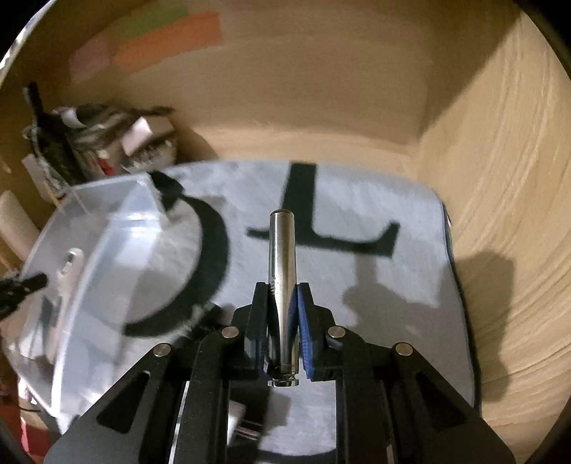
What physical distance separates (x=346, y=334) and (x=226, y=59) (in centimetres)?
36.6

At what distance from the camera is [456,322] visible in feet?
0.502

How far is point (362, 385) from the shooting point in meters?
0.052

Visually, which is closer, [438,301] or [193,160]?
[438,301]

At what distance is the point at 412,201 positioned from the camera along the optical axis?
9.53 inches

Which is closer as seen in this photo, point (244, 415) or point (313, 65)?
point (244, 415)

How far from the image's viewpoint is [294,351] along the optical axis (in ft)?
0.316

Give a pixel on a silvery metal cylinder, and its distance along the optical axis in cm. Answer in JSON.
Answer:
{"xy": [282, 250], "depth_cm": 12.0}

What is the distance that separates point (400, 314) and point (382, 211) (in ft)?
0.429

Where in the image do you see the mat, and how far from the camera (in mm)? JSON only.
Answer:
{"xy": [375, 286], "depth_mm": 196}

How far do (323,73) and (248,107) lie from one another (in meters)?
0.131

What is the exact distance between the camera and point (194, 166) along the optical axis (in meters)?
0.329

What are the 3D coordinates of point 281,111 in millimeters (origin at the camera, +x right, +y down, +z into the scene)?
(3, -198, 308)

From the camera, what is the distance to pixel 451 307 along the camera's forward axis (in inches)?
6.49

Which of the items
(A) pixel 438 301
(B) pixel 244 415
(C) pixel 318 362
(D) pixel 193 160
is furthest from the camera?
(D) pixel 193 160

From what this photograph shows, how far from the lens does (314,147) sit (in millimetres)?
347

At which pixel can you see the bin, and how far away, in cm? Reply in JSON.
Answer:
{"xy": [107, 193], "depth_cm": 21.8}

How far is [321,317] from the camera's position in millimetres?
92

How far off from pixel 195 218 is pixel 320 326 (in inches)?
8.92

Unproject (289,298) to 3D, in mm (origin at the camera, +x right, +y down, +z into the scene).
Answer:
(5, 31, 109)
